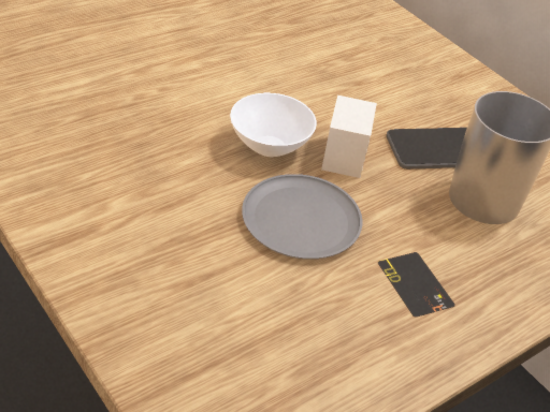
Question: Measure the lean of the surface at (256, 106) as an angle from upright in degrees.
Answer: 30 degrees

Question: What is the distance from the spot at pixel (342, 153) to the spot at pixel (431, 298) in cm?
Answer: 22.4 centimeters

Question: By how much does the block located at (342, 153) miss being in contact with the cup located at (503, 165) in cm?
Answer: 11.0 centimeters

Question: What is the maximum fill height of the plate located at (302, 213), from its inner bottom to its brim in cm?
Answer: 0.8 centimeters

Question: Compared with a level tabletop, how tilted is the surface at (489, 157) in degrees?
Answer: 89 degrees

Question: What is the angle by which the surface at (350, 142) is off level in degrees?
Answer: 90 degrees

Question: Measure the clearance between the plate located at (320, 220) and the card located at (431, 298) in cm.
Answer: 3.5 centimeters

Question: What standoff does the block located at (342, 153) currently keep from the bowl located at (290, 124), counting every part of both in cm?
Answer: 1.8 centimeters

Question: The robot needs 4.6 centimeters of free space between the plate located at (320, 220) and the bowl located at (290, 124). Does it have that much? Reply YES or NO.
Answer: NO

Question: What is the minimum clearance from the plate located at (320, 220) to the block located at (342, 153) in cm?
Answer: 2.9 centimeters

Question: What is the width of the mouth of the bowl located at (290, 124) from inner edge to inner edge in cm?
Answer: 10.5 centimeters

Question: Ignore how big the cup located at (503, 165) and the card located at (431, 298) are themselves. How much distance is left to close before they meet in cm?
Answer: 10.0 centimeters

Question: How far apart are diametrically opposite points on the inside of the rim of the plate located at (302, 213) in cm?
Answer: 13.7 centimeters

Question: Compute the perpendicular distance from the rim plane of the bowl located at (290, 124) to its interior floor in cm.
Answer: 4.5 centimeters

